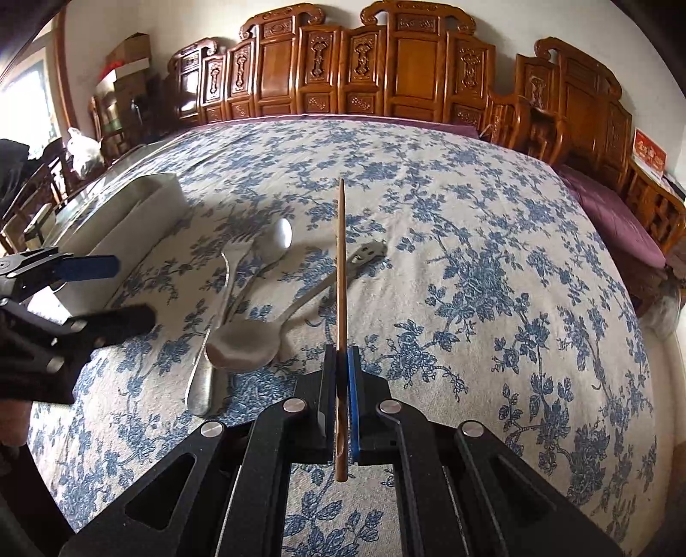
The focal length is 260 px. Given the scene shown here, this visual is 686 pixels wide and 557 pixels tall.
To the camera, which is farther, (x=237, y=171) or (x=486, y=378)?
(x=237, y=171)

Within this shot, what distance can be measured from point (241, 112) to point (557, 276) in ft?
5.287

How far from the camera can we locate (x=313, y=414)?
7.9cm

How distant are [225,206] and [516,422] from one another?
35.0 centimetres

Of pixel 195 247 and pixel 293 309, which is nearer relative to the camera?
pixel 293 309

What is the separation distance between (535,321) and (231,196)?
1.173 feet

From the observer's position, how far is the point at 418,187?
0.299 meters

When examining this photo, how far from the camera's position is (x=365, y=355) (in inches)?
6.33

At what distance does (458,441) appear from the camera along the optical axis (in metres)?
0.063

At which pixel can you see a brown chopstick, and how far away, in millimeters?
(341, 266), 157 millimeters

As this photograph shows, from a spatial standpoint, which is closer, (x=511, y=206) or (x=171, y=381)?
(x=171, y=381)

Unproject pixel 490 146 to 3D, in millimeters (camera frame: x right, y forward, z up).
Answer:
(322, 445, 309)

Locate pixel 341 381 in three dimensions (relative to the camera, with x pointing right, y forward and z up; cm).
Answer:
(0.0, 10.9, -4.0)

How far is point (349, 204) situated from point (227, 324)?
182 mm

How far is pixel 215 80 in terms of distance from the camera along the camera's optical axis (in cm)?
109.3

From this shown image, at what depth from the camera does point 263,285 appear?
20.1cm

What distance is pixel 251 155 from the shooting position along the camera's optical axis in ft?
1.333

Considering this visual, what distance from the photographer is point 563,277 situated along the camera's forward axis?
196mm
